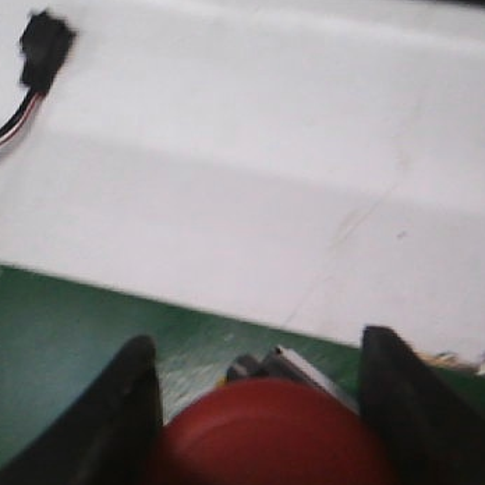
What is the true length of the small black plug located at column 45, row 41, not its size in pixels? (Unit: cm) Roughly is fine.
Approx. 4 cm.
Any idea how wide the small black plug located at column 45, row 41 is? (Unit: cm) Roughly is fine.
Approx. 2 cm.
Tell me how far into the scene the small black plug located at column 45, row 41 sits, measured from the camera. (Unit: cm) Roughly is fine.
Approx. 34 cm.
